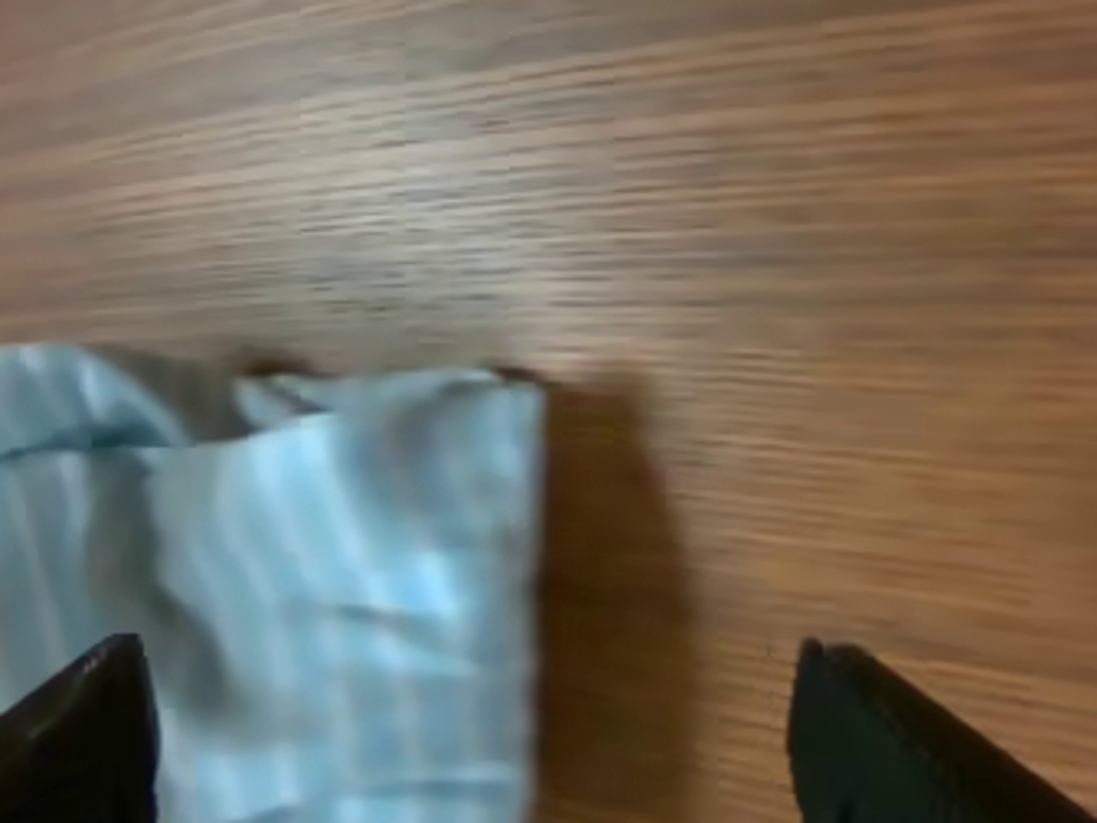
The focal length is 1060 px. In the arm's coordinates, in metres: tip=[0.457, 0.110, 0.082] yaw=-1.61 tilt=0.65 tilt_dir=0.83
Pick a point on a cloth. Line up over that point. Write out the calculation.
Cloth: at (282, 520)
Spot straight below the gripper: (780, 503)
Offset right in the picture ≈ -0.070 m
Offset up in the picture ≈ -0.003 m
Picture right, in the arm's axes = (cos(yaw), sin(yaw)) = (cos(-1.61), sin(-1.61)) = (-0.039, -0.999)
Picture up, in the arm's axes = (-sin(yaw), cos(yaw)) = (0.999, -0.039)
Move = offset right × picture right + offset up × picture up = -0.070 × (-0.039, -0.999) + (-0.003) × (0.999, -0.039) = (0.000, 0.070) m
Goal = tip + move = (0.457, 0.110) + (0.000, 0.070) = (0.457, 0.180) m
Length of the move = √(0.000² + 0.070²) = 0.070 m
Lined up before moving (within 0.02 m)? 0.070 ≥ 0.02, so no
